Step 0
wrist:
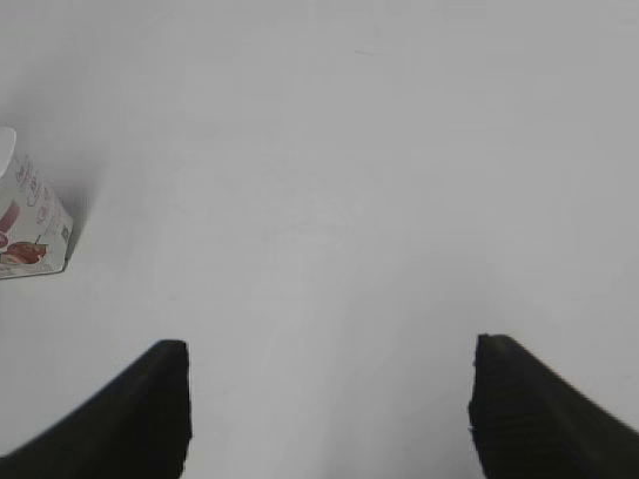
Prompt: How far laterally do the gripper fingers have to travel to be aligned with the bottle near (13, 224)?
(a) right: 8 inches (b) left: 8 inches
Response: (b)

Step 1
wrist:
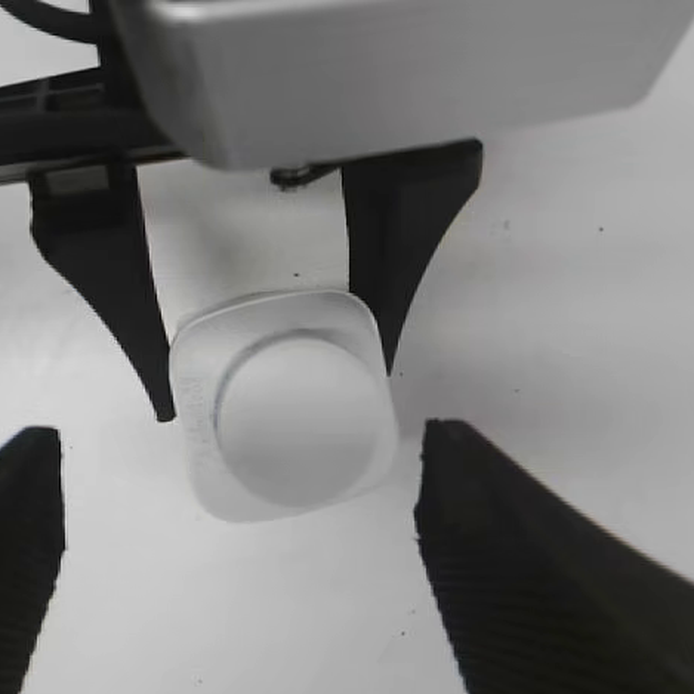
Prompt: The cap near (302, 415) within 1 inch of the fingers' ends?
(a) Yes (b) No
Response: (b)

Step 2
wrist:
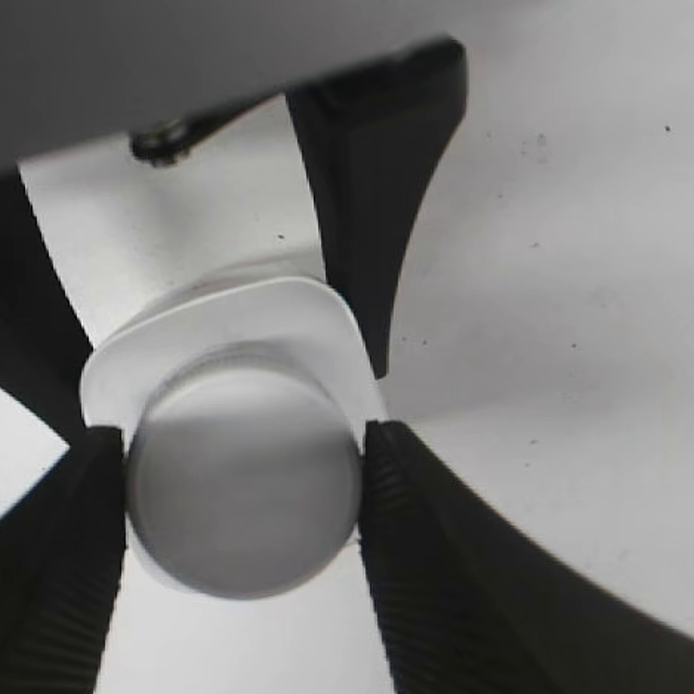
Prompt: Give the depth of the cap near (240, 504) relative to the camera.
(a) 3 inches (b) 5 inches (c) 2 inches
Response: (b)

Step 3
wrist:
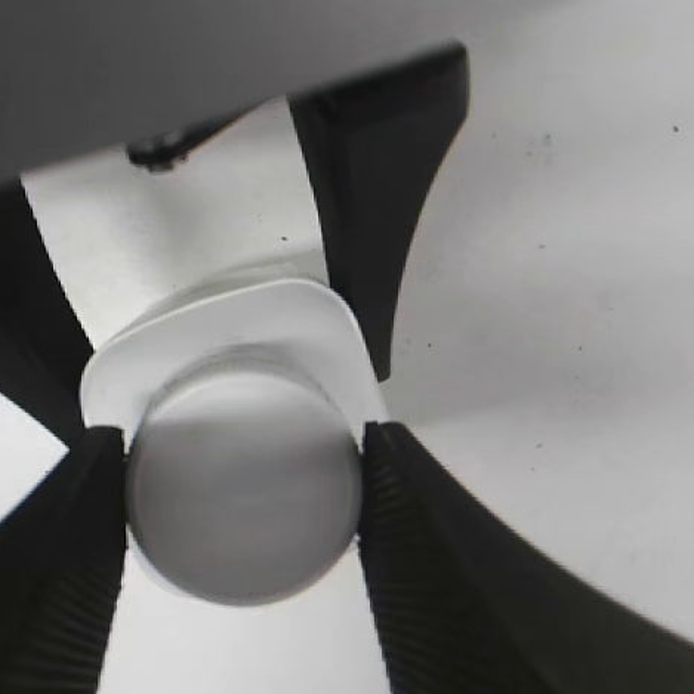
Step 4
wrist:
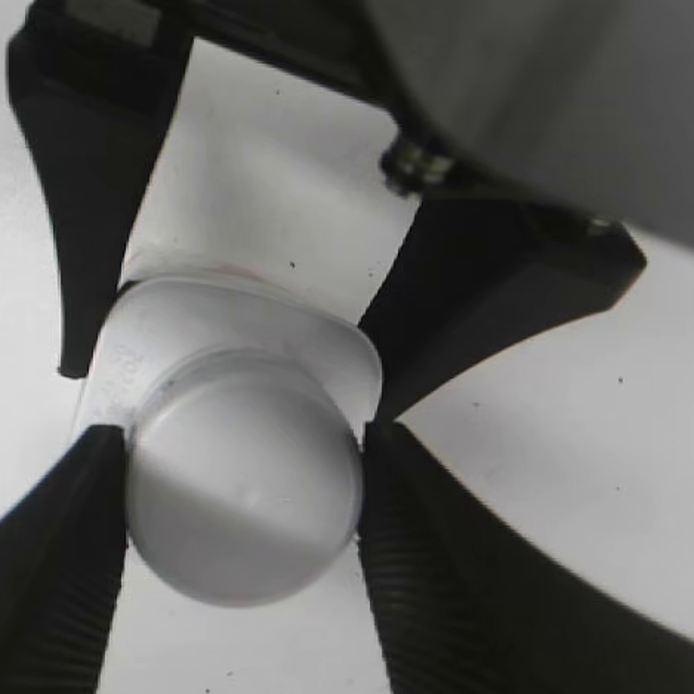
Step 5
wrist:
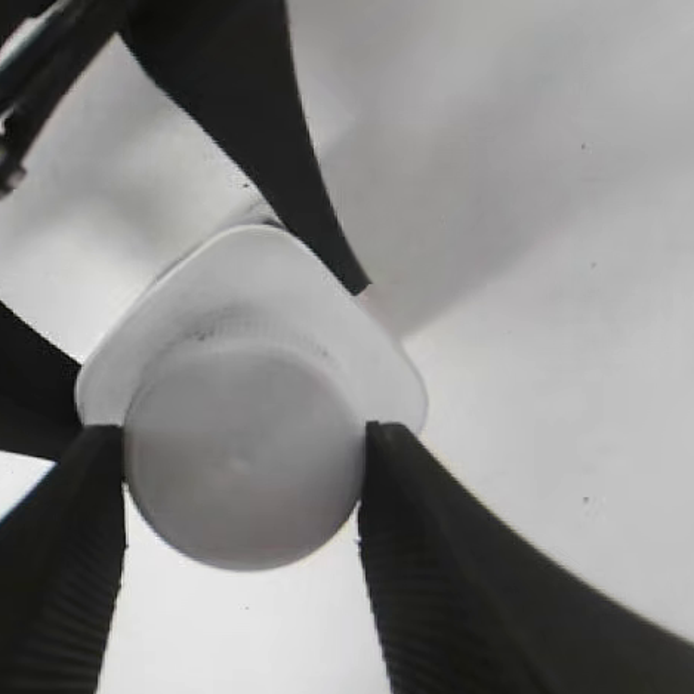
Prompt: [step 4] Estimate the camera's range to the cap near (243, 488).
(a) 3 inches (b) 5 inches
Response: (b)

